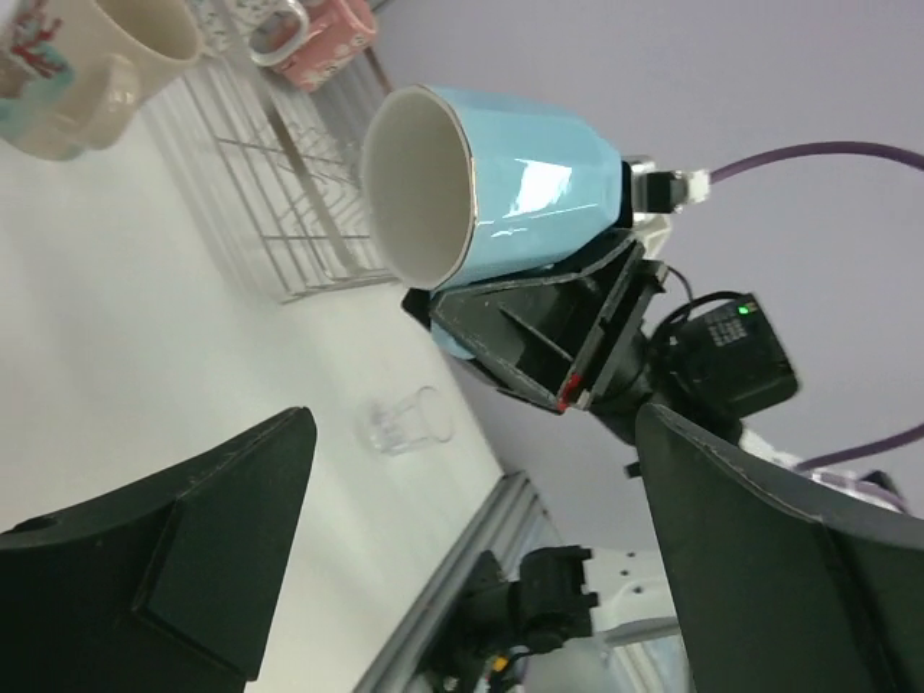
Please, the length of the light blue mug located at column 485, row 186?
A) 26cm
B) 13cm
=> B) 13cm
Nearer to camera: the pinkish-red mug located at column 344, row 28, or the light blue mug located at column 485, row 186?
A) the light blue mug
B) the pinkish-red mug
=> A) the light blue mug
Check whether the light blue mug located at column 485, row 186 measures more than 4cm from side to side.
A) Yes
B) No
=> A) Yes
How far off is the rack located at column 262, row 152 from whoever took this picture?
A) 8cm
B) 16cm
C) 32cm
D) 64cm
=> D) 64cm
